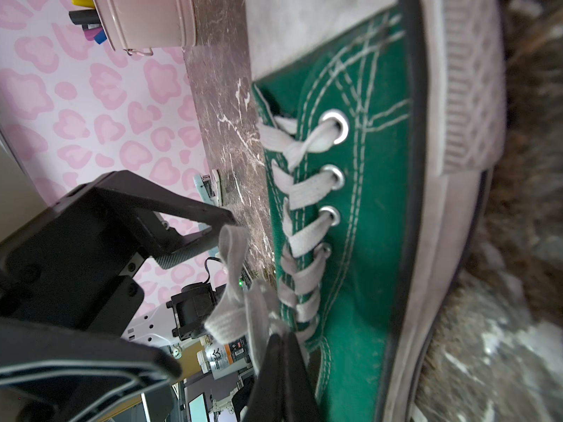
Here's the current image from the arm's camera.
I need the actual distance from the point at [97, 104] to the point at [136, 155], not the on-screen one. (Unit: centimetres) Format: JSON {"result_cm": 12.6}
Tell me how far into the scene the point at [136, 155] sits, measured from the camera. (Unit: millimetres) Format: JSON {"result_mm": 612}
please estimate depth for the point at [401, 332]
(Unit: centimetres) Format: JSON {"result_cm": 8.4}
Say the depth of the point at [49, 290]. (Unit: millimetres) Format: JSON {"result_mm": 111}
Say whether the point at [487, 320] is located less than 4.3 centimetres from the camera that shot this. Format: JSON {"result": false}
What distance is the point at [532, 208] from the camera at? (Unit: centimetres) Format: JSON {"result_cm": 6.2}
